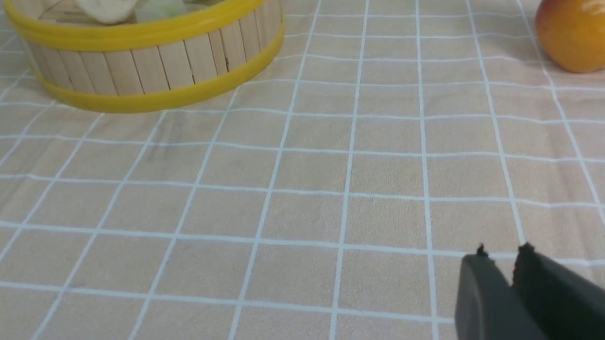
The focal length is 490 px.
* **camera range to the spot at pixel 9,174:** 0.34 meters
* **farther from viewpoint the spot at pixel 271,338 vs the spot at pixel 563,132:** the spot at pixel 563,132
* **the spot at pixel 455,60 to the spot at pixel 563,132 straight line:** 0.11 meters
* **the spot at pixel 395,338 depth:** 0.23 meters
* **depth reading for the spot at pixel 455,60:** 0.41 meters
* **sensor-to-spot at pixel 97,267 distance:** 0.28 meters
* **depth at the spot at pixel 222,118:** 0.38 meters
